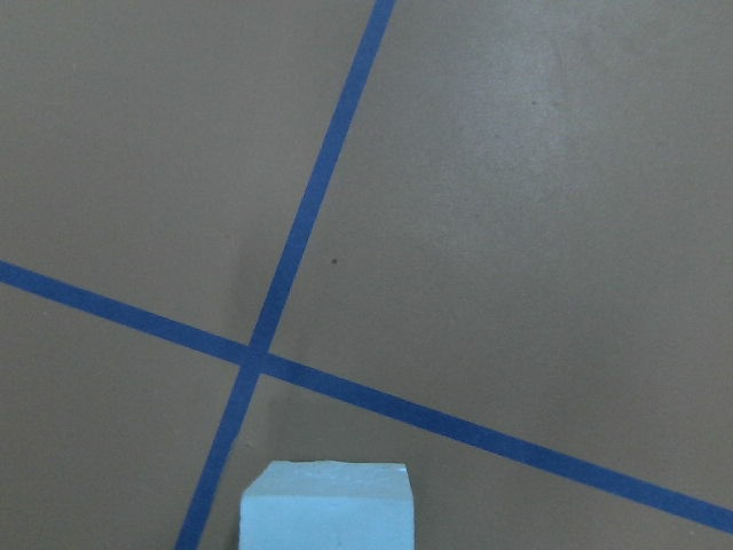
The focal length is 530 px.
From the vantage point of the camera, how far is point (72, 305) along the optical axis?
25.0 centimetres

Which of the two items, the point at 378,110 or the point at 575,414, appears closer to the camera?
the point at 575,414

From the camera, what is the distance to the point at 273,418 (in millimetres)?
242

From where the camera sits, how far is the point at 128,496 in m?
0.238

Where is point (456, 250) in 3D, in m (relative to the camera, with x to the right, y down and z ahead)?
(0.043, -0.011, 0.252)

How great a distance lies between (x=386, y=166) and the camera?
25.9 centimetres

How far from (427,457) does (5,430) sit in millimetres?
194

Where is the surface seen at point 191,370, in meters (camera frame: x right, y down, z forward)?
(-0.081, 0.045, 0.245)

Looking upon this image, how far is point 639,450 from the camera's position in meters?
0.238

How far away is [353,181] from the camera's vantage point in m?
0.258

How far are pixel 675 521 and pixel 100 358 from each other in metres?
0.271

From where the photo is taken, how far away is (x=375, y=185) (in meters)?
0.257

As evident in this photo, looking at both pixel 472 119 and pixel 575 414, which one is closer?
pixel 575 414

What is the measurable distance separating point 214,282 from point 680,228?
224mm

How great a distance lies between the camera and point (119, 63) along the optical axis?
0.269 metres

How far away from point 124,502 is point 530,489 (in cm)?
18.3

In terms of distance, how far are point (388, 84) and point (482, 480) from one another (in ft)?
0.637

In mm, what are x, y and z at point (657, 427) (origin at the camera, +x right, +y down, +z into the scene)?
(132, 70, 239)

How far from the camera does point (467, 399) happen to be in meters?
0.242

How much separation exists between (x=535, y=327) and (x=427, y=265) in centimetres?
5.8
